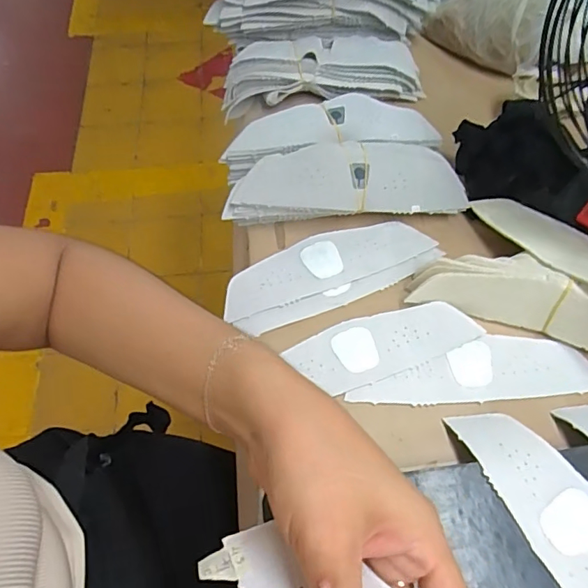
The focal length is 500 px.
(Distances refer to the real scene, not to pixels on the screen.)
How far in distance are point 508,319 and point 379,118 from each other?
221 millimetres

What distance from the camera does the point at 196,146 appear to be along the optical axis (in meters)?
1.497

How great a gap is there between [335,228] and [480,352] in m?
0.167

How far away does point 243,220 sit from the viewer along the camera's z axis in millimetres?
462

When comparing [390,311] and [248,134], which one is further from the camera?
[248,134]

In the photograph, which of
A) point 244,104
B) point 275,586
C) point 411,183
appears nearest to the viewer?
point 275,586

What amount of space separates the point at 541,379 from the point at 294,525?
283 mm

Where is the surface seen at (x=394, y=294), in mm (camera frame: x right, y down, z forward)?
(87, 1, 431)

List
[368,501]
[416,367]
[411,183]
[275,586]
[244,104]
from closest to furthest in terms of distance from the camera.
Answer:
[368,501] < [275,586] < [416,367] < [411,183] < [244,104]

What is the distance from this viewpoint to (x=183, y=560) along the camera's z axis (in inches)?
17.65

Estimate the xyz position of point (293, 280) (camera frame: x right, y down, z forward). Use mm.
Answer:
(-1, -12, 435)

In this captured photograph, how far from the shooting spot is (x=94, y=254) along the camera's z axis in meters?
0.323

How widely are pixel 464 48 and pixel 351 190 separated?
27.0 cm

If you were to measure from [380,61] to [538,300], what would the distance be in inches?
11.85

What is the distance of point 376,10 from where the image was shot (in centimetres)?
53.6

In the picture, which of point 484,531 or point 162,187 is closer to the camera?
point 484,531

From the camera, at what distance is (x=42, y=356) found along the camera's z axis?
1214 mm

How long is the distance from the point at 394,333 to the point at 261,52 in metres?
0.333

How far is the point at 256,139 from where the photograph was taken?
0.478 meters

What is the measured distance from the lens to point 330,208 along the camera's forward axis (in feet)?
1.448

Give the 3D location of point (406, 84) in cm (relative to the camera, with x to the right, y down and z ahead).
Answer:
(12.1, -22.4, 53.7)

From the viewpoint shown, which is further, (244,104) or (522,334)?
(244,104)

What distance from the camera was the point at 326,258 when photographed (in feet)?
1.460
